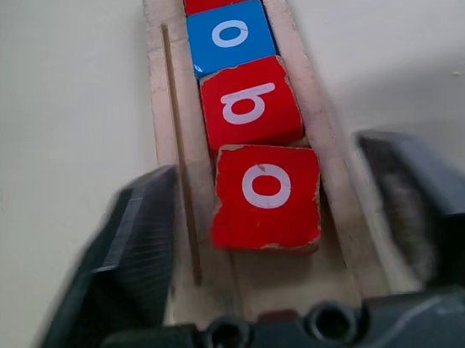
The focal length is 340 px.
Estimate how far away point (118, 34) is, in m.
0.138
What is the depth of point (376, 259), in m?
0.091
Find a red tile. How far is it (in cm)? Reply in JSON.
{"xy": [267, 184], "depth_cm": 9.2}
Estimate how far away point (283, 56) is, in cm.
12.0
